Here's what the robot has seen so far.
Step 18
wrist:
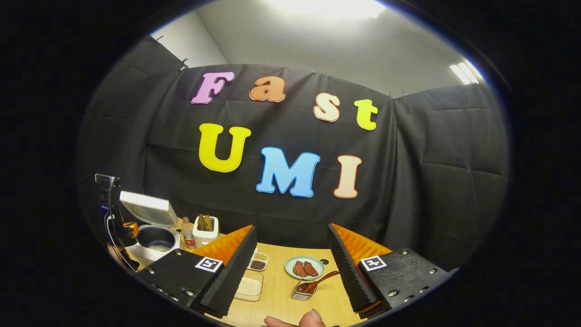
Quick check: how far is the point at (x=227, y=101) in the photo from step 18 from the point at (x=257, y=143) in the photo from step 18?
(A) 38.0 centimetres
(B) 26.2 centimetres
A
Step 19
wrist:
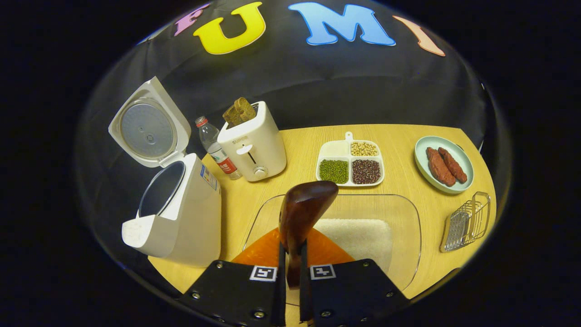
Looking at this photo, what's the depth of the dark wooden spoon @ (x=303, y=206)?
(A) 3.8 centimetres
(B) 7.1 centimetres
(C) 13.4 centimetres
B
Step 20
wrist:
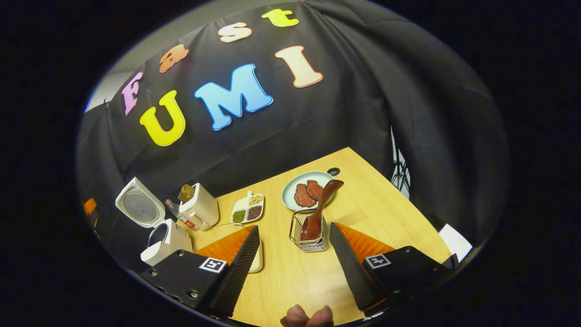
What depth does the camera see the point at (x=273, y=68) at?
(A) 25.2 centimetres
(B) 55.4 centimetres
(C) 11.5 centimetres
B
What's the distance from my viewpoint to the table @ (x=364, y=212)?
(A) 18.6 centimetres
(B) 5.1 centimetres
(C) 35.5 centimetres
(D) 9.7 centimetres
C
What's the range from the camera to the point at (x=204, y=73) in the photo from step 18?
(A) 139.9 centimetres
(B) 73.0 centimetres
B
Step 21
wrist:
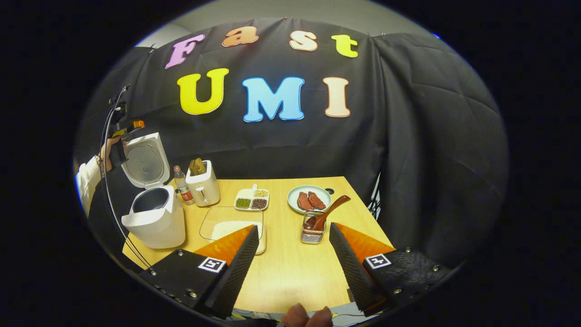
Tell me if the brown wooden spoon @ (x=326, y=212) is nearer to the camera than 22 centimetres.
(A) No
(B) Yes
A
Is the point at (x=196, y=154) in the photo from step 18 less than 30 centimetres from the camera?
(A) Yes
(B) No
B
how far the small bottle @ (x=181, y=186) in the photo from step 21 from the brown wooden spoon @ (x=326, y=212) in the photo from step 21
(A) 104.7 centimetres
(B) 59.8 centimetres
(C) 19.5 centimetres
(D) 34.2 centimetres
B
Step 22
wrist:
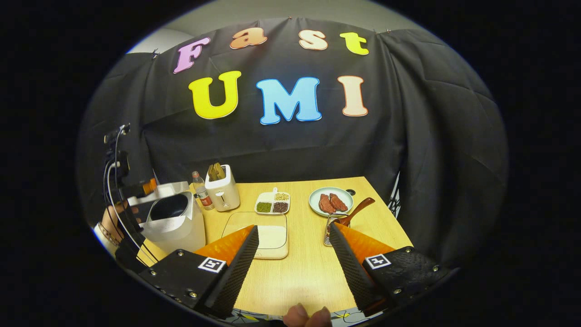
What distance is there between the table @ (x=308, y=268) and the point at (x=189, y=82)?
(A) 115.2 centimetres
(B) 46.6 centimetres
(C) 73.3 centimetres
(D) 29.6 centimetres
A
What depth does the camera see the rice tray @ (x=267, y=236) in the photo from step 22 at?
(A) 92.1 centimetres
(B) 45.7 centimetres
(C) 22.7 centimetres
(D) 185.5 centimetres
B
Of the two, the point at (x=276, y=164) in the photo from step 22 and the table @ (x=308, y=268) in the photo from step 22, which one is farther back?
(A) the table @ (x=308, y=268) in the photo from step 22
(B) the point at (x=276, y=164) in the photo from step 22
B
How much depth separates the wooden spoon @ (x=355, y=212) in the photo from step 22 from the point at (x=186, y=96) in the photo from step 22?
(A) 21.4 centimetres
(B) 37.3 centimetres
A
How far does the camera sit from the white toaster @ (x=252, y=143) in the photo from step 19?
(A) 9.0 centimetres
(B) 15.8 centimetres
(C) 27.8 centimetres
C
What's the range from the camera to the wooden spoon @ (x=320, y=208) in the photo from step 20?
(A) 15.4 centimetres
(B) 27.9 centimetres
B
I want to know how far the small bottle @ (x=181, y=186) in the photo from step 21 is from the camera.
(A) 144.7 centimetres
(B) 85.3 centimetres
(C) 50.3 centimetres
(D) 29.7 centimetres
C
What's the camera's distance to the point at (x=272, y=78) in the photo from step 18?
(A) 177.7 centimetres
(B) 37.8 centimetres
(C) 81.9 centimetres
C
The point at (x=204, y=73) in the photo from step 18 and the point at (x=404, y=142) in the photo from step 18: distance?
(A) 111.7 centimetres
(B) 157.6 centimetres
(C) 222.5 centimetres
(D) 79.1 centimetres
B
